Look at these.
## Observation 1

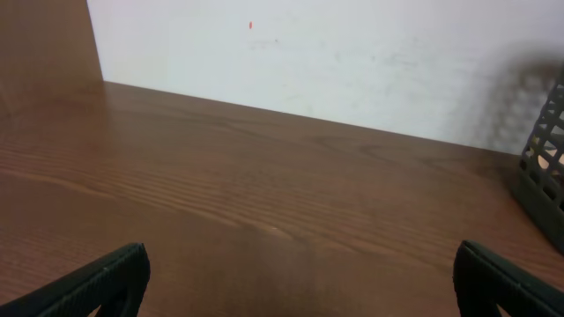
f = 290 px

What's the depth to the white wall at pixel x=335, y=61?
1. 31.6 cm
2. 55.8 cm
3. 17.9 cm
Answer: 2
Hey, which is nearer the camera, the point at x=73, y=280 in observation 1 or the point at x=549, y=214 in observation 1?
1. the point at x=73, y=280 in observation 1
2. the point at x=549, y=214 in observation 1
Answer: 1
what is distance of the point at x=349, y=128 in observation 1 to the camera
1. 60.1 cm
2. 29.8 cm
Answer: 1
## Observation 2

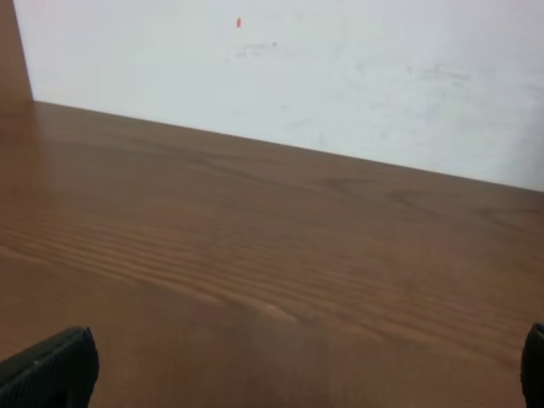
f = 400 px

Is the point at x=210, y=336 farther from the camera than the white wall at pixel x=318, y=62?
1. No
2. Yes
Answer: 1
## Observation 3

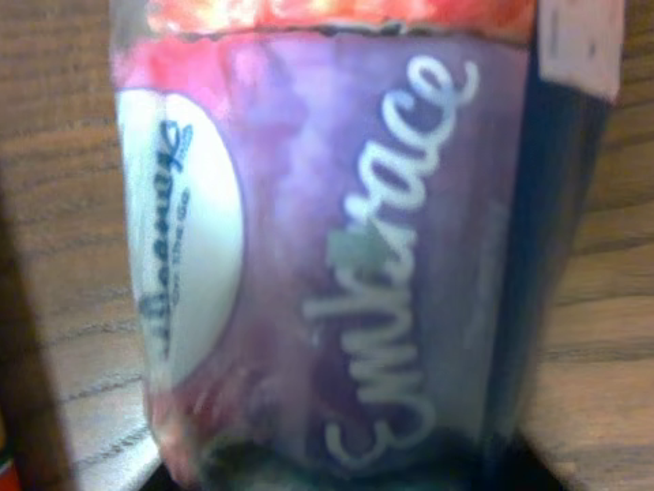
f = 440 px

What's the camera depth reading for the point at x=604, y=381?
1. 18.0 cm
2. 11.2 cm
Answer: 2
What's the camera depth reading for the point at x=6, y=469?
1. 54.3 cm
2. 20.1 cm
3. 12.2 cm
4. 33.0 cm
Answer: 3
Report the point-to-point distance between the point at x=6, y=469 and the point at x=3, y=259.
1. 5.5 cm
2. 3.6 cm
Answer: 1
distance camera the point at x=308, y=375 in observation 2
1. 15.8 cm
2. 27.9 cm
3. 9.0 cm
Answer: 2
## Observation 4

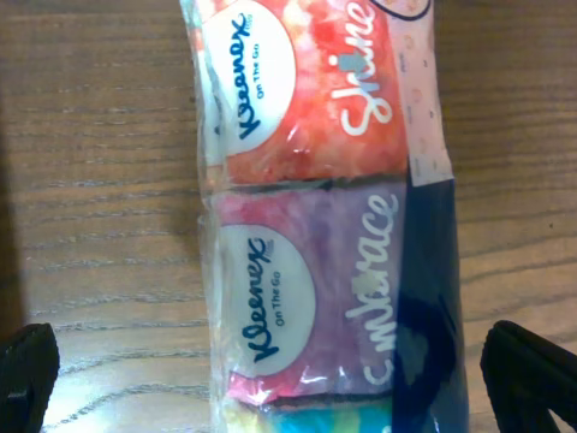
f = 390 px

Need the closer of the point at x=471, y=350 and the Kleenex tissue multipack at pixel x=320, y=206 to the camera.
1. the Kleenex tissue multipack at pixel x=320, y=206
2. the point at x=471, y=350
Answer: 1
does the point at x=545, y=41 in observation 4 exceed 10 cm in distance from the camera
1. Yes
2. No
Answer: 1
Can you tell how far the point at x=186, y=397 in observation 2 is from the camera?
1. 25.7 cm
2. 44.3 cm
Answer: 1
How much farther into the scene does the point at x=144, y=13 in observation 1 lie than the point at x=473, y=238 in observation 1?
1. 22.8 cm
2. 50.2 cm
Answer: 1
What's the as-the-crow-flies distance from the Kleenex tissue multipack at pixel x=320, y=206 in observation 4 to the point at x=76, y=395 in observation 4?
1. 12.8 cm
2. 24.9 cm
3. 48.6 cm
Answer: 1
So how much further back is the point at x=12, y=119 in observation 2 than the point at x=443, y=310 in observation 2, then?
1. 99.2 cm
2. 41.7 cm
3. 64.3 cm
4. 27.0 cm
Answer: 4
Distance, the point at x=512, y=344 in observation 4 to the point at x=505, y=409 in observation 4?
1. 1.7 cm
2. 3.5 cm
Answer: 1
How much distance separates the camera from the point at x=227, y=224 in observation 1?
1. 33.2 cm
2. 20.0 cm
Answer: 1
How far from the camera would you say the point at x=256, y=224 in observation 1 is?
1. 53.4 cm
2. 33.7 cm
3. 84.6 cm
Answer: 2
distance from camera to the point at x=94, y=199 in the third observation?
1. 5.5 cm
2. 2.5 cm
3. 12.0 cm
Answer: 3
